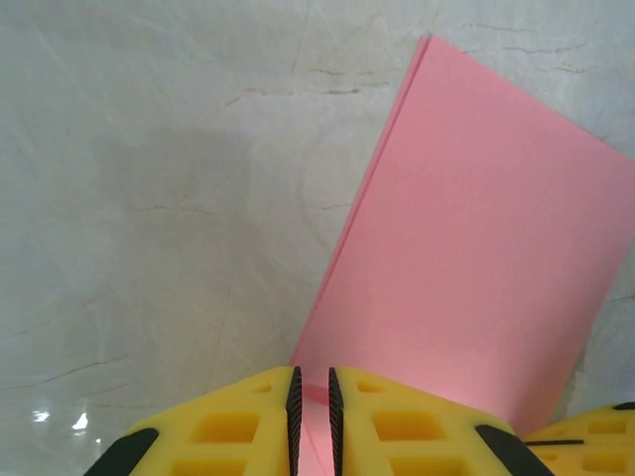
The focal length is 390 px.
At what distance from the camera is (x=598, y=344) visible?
0.438 ft

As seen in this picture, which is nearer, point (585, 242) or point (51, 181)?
point (51, 181)

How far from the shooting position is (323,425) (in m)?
0.104

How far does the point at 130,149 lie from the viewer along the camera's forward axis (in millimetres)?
81

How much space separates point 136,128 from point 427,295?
84 mm

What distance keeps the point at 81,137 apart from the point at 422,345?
0.098 m

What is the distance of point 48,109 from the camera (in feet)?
0.247

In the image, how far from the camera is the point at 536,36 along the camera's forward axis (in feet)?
0.352

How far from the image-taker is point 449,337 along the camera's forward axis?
0.371 ft

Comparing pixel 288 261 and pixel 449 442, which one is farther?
pixel 288 261

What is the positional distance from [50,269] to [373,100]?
0.268ft

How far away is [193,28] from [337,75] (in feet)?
0.109

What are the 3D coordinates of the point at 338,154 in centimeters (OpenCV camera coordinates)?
(0.7, -2.1, 9.5)

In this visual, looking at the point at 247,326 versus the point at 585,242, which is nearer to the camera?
the point at 247,326

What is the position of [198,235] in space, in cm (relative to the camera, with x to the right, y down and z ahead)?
(-2.5, -0.1, 8.8)

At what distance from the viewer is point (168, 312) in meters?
0.088

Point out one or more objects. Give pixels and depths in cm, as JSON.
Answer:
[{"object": "paper", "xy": [476, 228], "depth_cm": 11.1}]

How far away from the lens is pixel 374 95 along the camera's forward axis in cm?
9.5
